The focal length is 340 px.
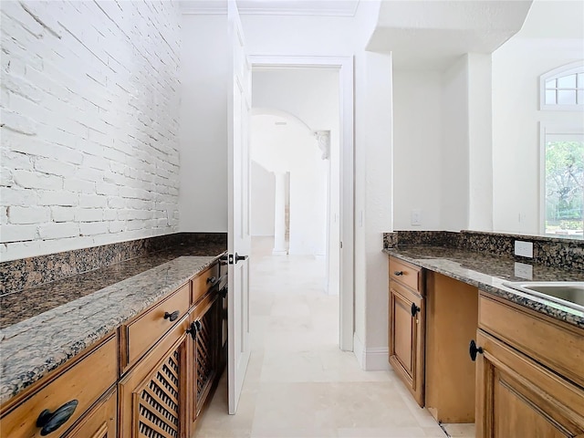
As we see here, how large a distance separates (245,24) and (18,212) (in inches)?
88.0

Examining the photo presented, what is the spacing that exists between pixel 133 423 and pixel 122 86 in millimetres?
1675

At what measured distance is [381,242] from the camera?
2.43 meters

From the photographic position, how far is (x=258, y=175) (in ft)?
44.9

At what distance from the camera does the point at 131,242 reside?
77.5 inches

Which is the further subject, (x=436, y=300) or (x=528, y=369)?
(x=436, y=300)

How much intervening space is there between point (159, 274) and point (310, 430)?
44.3 inches

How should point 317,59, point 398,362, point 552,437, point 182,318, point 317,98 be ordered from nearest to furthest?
point 552,437, point 182,318, point 398,362, point 317,59, point 317,98

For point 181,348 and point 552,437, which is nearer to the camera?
point 552,437

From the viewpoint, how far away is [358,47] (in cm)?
261

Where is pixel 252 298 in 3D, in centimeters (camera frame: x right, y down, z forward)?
(-51, 103, 437)

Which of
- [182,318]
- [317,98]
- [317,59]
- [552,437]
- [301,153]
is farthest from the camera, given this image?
[301,153]

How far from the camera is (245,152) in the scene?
8.10 ft

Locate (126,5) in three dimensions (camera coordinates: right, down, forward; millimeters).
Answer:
(-937, -1211, 1924)

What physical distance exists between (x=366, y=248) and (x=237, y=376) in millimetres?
1194

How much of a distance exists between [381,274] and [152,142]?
1.84 metres

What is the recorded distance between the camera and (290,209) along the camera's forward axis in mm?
8961

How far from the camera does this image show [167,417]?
129cm

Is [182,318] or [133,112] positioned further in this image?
[133,112]

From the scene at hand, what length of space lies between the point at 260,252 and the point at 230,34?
7.90 meters

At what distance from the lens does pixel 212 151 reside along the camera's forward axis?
280 centimetres

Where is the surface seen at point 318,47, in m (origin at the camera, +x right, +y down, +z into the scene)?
(0.21, -1.37, 2.72)

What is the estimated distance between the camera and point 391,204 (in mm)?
2412
